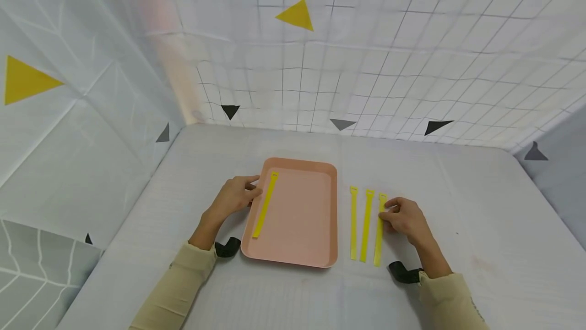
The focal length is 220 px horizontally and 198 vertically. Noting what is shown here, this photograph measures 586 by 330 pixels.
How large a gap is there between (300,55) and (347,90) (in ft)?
0.492

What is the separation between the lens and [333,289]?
40.9 cm

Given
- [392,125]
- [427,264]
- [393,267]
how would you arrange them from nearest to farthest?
[427,264] → [393,267] → [392,125]

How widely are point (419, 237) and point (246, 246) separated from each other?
32.5cm

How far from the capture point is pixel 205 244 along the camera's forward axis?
0.371 m

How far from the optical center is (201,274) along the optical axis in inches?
14.18

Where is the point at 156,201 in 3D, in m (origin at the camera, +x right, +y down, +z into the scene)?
(-0.301, 0.089, 0.500)

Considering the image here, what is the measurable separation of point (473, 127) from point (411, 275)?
496 mm

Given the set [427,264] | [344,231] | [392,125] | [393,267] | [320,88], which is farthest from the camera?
[392,125]

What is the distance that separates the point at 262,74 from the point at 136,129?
0.988 feet

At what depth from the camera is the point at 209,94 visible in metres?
0.590

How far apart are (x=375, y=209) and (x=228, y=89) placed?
0.485m

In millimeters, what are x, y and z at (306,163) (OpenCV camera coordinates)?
(52, -8, 561)

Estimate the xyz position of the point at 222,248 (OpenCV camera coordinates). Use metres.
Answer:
(-0.120, 0.169, 0.403)

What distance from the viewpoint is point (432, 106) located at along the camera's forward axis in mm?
559

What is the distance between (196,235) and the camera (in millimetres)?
374

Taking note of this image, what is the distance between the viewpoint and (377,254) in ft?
1.477

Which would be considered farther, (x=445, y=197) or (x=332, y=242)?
(x=445, y=197)

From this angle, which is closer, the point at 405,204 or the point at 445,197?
the point at 405,204

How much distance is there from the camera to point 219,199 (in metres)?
0.414

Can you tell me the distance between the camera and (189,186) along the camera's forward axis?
52.3 cm

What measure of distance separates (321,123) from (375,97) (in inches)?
6.29

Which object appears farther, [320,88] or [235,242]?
[320,88]
